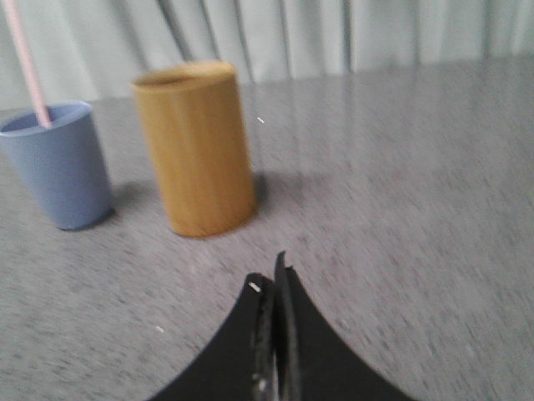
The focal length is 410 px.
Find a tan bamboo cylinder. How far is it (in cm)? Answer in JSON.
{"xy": [188, 102], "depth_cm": 28.7}
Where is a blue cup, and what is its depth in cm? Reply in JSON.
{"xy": [58, 159], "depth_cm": 34.5}
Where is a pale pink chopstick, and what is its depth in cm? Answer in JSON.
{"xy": [15, 16], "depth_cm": 37.9}
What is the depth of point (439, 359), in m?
0.217
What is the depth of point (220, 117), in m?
0.302
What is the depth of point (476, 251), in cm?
28.2
